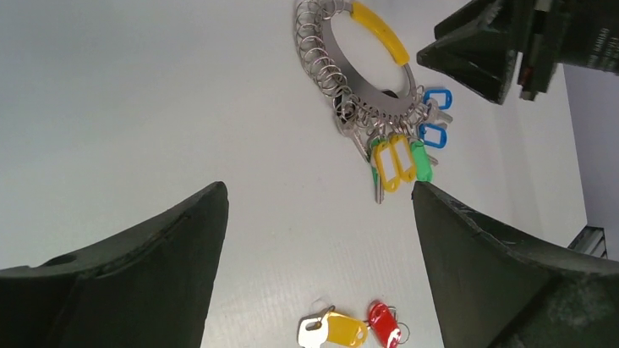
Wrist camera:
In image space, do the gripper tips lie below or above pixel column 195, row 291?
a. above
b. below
a

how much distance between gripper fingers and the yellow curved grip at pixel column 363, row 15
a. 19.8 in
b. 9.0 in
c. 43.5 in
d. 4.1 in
b

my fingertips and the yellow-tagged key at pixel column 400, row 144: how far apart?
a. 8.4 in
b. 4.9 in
a

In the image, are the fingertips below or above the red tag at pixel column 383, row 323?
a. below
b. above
b

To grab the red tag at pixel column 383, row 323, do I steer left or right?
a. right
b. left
a

